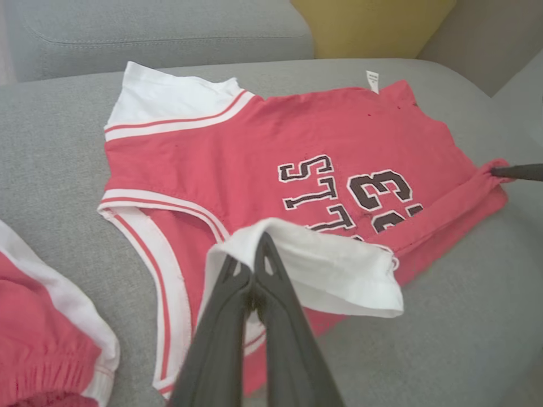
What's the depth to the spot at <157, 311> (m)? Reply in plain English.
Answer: The spot at <157, 311> lies at roughly 0.181 m from the camera.
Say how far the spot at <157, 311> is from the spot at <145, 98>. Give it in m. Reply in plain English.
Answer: In the real scene, the spot at <157, 311> and the spot at <145, 98> are separated by 0.226 m, point to point.
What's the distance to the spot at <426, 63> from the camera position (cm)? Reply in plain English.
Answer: In this image, the depth of the spot at <426, 63> is roughly 65.0 cm.
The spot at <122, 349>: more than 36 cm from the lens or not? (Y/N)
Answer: N.
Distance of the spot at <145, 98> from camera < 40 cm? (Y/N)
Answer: Y.
